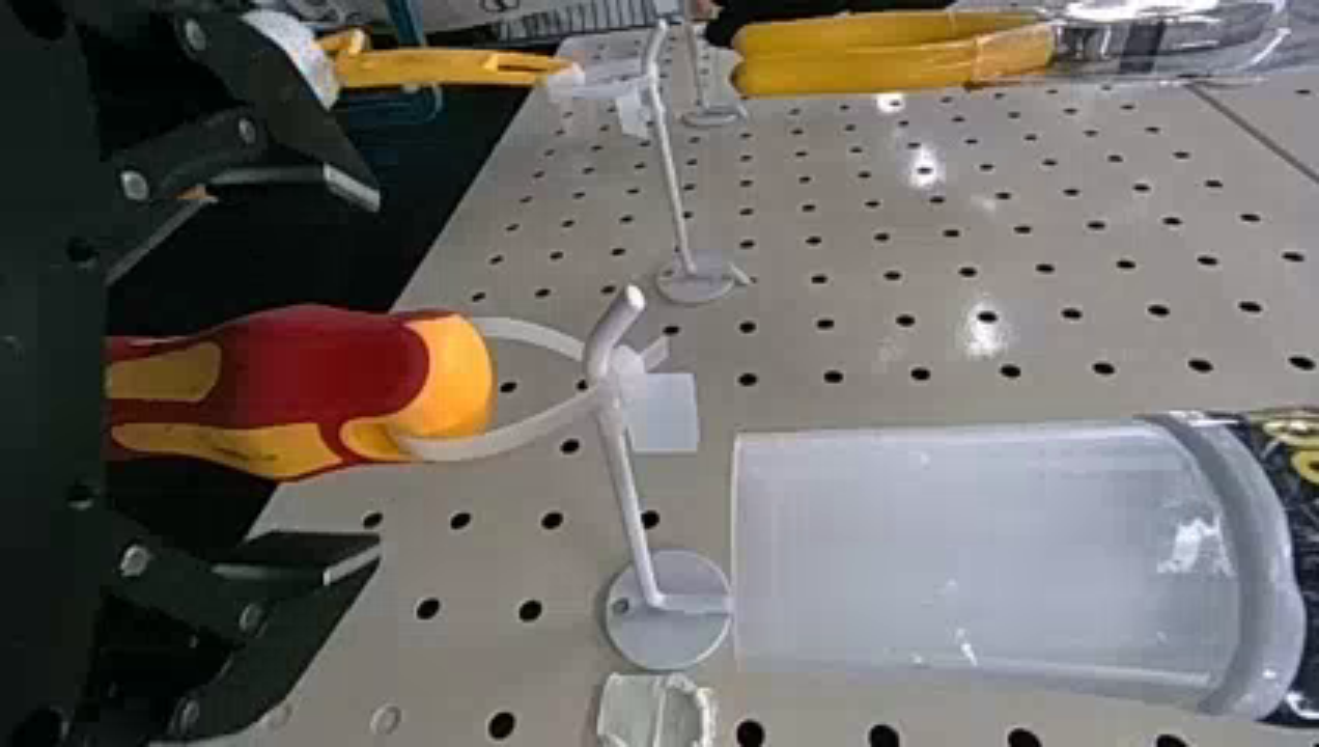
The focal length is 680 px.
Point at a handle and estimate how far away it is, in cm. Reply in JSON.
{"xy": [278, 396], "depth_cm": 11.0}
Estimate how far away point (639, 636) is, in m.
0.168
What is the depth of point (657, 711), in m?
0.155
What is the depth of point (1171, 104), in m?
0.358
